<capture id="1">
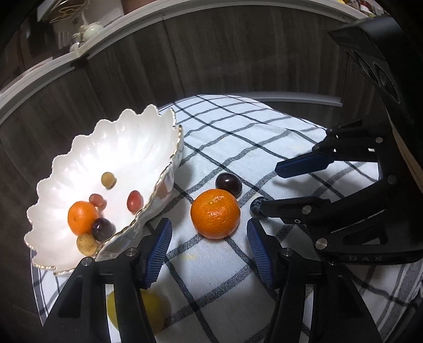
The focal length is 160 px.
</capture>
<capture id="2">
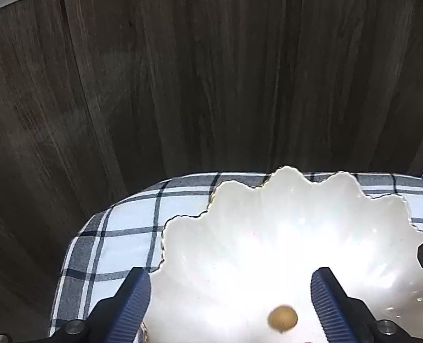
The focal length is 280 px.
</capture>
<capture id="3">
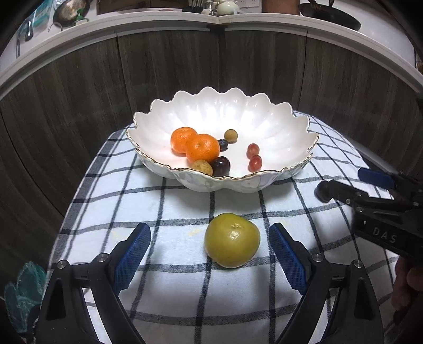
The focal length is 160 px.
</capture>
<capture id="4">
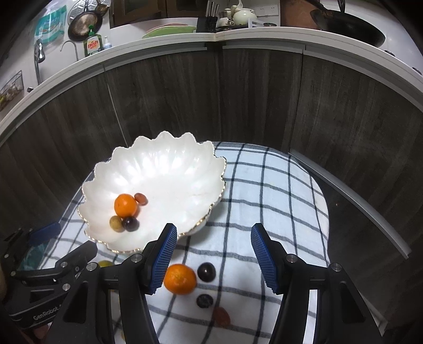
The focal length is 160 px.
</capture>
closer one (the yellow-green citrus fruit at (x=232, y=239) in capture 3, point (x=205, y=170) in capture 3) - the yellow-green citrus fruit at (x=232, y=239) in capture 3
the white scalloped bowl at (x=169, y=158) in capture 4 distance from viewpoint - 36.0 cm
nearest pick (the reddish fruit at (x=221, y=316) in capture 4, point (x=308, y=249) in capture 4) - the reddish fruit at (x=221, y=316) in capture 4
